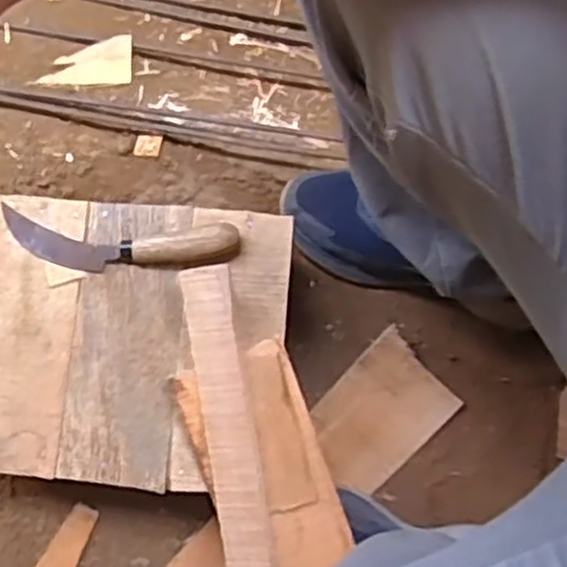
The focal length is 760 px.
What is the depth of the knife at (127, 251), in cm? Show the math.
Edges: (7, 228), (241, 248)
True size across the view ≈ 20.4 cm
Size in the image = √((241 - 7)² + (248 - 228)²) = 235 px
Depth = focal length × true size / size in the image = 760 × 20.4 / 235 = 66.0 cm
